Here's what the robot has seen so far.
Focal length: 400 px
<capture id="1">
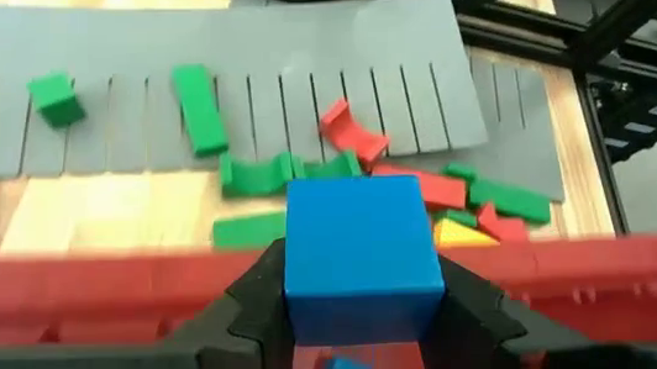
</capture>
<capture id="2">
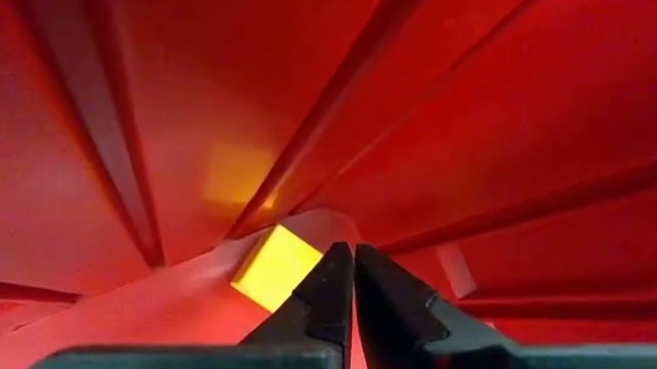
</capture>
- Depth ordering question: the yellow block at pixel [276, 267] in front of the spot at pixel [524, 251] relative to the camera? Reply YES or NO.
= NO
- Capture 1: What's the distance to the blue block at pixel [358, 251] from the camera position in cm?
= 8.2
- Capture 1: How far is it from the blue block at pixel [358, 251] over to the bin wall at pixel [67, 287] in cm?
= 8.8
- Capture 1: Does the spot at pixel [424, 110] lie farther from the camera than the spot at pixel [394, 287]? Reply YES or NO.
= YES
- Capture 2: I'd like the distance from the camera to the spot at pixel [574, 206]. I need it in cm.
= 11.2
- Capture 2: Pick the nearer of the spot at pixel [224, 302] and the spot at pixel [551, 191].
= spot at pixel [551, 191]
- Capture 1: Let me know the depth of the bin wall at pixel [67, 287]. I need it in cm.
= 11.2
